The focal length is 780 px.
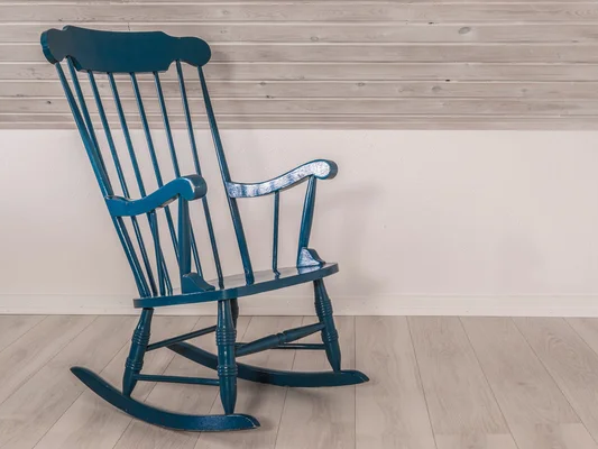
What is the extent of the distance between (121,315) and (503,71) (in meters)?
1.60

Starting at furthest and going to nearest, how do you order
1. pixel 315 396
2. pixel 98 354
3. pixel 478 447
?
pixel 98 354, pixel 315 396, pixel 478 447

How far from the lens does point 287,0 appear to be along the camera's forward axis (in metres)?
2.15

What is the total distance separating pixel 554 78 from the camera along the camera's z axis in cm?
241

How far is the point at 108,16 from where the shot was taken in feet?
7.29

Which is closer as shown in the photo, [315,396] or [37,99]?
[315,396]

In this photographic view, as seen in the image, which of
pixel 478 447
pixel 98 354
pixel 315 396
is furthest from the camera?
pixel 98 354

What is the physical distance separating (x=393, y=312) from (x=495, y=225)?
0.48 metres

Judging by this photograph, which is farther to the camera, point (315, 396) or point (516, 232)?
point (516, 232)

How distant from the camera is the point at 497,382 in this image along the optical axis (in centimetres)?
215

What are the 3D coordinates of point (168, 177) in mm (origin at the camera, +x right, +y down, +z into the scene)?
(-458, -164, 2737)

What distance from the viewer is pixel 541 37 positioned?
2.24m

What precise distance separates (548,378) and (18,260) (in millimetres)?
1917

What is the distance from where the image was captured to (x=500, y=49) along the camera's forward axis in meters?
2.30

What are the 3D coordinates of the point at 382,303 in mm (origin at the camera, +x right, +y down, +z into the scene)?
(303, 288, 2824)

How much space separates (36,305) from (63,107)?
0.79m

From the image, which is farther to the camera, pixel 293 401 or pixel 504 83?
pixel 504 83

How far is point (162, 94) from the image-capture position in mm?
2307

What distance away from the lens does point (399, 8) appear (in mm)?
2186

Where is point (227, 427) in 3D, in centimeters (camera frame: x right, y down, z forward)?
(-17, 48, 185)

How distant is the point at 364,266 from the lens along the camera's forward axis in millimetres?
2810

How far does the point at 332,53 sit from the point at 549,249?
1.09 metres

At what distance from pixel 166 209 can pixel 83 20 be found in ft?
1.98
